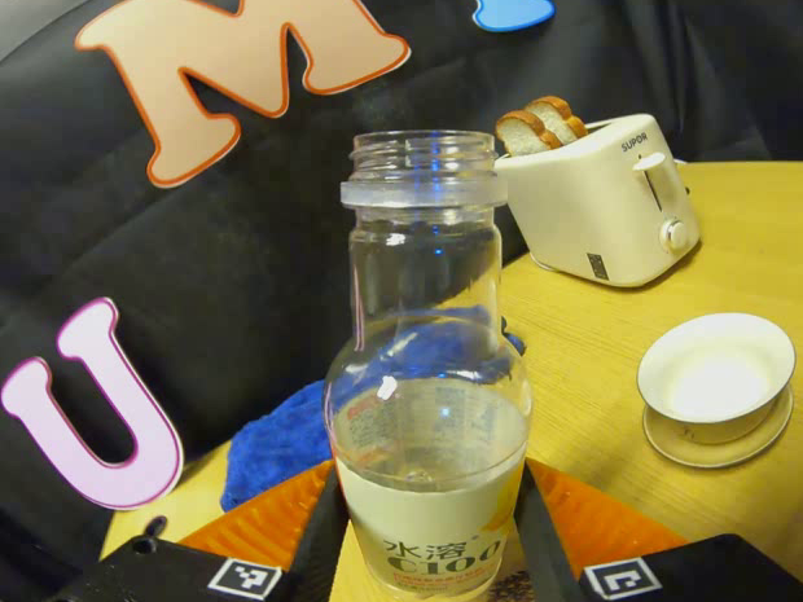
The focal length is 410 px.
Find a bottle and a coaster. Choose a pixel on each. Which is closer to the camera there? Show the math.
Bottle: pixel (426, 379), depth: about 9.2 cm
Coaster: pixel (668, 431), depth: about 20.7 cm
Comparison: 9.2 < 20.7
Answer: bottle
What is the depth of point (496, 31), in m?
0.49
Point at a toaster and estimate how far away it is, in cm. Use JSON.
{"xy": [593, 192], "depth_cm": 33.9}
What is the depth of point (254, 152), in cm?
42.3
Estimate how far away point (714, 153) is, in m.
0.70
